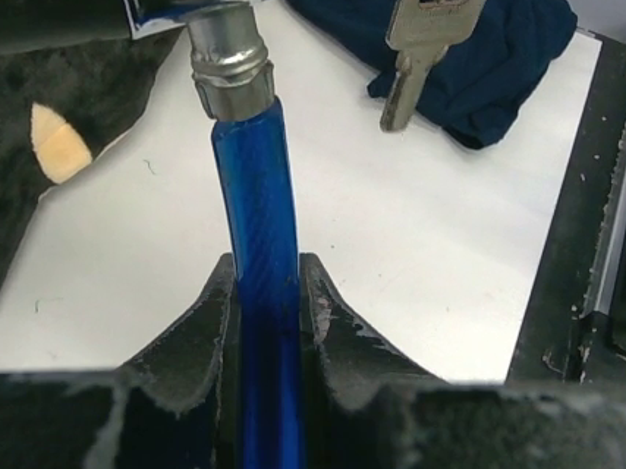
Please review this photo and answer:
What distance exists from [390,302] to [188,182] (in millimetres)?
181

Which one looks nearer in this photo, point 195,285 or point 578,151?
point 195,285

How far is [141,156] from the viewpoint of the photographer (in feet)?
1.497

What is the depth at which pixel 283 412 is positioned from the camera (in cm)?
10.4

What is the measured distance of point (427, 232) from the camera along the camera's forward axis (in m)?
0.456

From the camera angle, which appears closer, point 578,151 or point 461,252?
point 461,252

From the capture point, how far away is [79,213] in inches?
16.72

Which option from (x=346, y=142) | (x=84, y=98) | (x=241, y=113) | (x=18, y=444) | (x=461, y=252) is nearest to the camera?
(x=18, y=444)

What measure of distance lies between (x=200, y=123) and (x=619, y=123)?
397mm

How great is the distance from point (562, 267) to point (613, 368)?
3.33 inches

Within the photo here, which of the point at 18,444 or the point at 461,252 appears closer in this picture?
the point at 18,444

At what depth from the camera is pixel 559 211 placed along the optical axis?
0.489m

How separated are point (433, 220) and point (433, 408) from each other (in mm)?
436

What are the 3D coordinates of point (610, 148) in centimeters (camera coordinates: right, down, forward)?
(27.5, -8.0, 53.6)

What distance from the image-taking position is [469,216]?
1.534ft

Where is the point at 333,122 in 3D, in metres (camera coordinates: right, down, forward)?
(0.018, -0.098, 0.497)

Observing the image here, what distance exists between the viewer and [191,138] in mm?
471

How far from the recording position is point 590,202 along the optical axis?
1.644 feet

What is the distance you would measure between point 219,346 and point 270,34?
0.502 meters

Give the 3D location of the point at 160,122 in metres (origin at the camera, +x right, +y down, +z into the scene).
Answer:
(-0.130, -0.095, 0.475)

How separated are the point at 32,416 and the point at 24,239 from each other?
42.4 cm

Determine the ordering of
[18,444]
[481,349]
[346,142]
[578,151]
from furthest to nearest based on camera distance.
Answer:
[578,151], [346,142], [481,349], [18,444]

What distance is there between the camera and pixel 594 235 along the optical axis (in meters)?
0.488
